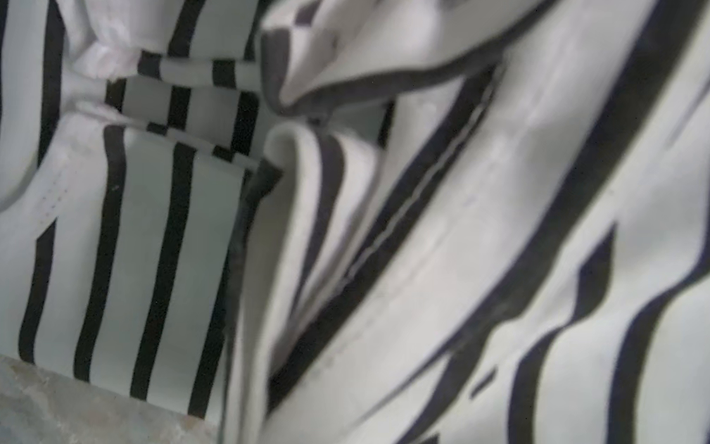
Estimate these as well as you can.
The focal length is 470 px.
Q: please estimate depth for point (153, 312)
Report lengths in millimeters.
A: Its depth is about 136 mm.
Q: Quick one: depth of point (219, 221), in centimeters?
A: Its depth is about 13.0 cm.
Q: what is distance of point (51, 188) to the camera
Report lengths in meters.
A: 0.123 m from the camera.
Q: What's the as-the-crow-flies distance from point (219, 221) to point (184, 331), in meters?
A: Estimated: 0.036 m.
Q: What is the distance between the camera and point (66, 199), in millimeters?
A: I'd estimate 124 mm.
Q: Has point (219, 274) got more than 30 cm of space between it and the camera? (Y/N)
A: N
